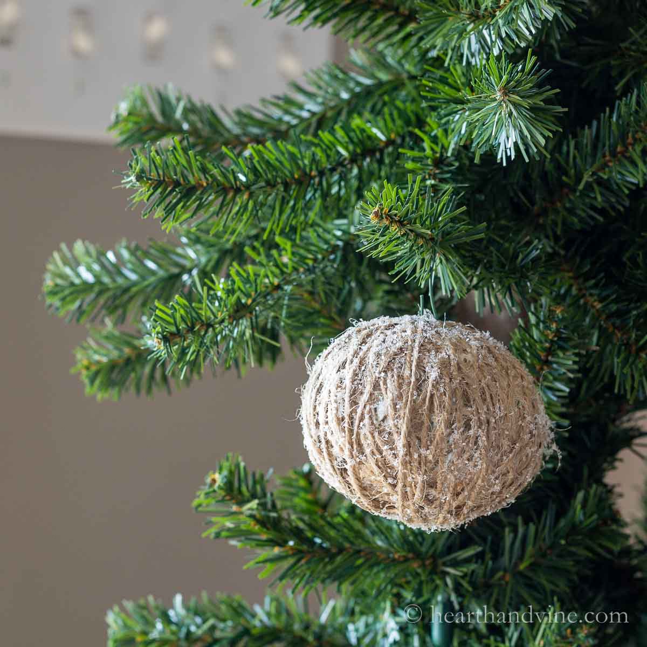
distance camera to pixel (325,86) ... 0.492 meters
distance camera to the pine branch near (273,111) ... 0.494 meters
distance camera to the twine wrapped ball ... 0.368 meters
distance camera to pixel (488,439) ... 0.370 meters
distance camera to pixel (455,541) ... 0.463 meters
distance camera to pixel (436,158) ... 0.402 meters
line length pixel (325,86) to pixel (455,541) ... 0.206 meters
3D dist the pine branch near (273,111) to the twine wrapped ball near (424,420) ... 0.187 meters
